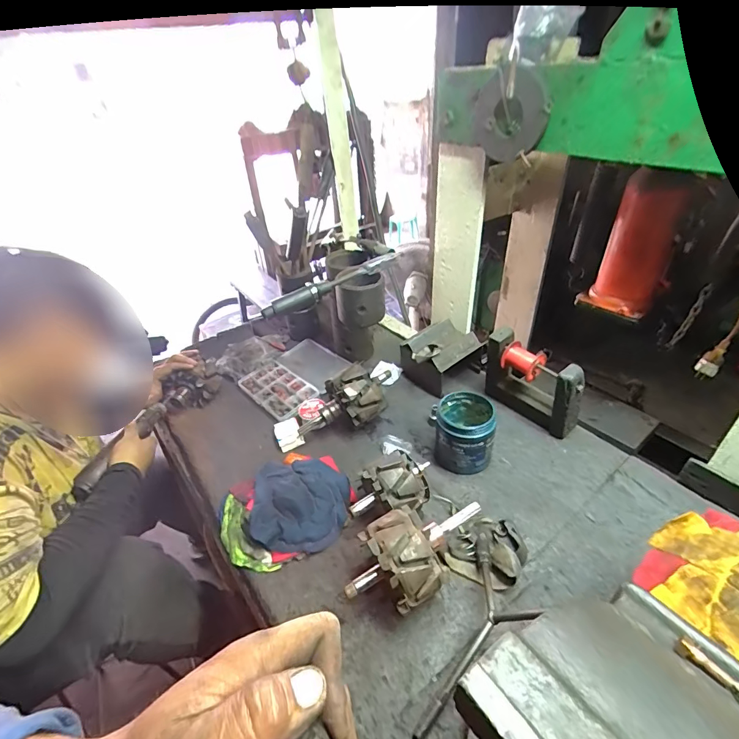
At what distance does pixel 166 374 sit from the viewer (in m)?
0.805

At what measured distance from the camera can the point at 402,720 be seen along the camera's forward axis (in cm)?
42.0

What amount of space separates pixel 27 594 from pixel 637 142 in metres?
0.962

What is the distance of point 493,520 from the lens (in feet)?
1.944

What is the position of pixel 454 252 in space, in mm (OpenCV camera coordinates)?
(214, -292, 1026)

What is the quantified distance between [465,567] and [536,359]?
343 mm

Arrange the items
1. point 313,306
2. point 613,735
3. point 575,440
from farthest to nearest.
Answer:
point 313,306, point 575,440, point 613,735

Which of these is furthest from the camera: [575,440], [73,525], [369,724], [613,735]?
[575,440]

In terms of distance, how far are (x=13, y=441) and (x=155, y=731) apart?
574mm

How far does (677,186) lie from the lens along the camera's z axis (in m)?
0.678

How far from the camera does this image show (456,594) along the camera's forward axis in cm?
51.7

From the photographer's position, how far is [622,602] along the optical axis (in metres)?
0.328

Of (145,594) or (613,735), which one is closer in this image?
(613,735)

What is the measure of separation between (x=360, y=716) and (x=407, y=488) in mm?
247

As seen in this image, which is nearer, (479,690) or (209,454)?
(479,690)

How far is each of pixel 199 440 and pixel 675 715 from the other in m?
0.772

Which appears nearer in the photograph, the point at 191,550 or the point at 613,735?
the point at 613,735

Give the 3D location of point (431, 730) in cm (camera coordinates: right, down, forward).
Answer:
(6.2, 36.2, 41.0)

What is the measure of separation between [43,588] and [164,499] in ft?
2.526

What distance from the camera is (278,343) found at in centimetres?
103.4

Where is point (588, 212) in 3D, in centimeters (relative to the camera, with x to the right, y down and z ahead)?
(47.4, -34.0, 88.8)

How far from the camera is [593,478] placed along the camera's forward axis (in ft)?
2.133

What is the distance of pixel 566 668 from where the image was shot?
23.1cm
